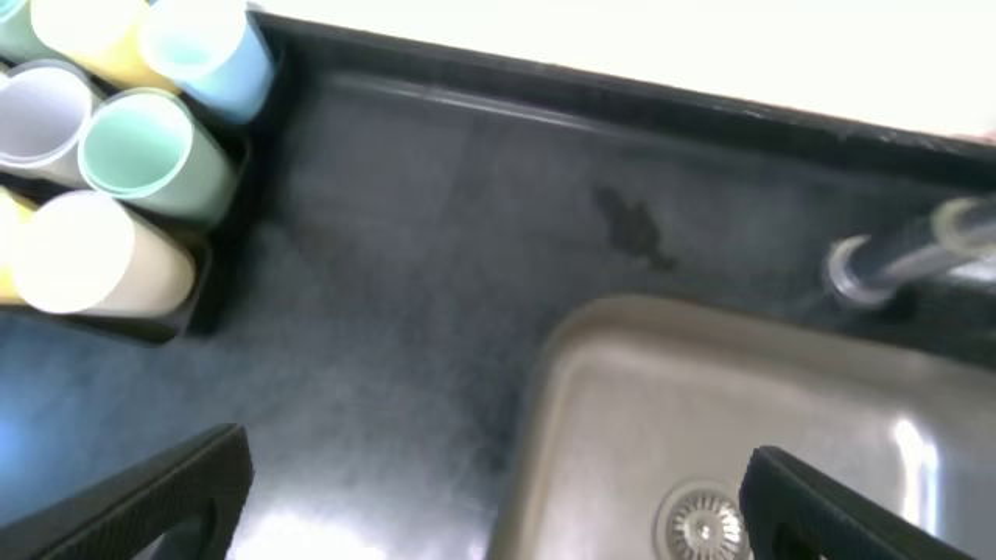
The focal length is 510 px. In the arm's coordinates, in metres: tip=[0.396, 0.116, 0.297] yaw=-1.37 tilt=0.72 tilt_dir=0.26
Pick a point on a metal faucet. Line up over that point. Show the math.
Metal faucet: pixel (912, 248)
Where the gripper would land: (516, 417)
Offset right in the image ~ 0.248 m
Offset up in the image ~ 0.112 m
Image right, in the arm's axes = (cos(yaw), sin(yaw)) = (cos(-1.37), sin(-1.37)) = (0.199, -0.980)
Image up, in the arm's axes = (-sin(yaw), cos(yaw)) = (0.980, 0.199)
Move = offset right * image right + offset up * image up = 0.248 * (0.199, -0.980) + 0.112 * (0.980, 0.199) = (0.159, -0.221) m
New position = tip + move = (0.396, 0.116) + (0.159, -0.221) = (0.555, -0.105) m
Distance to move = sqrt(0.159**2 + (-0.221)**2) = 0.272 m
Already lined up (within 0.02 m)? 0.272 >= 0.02, so no
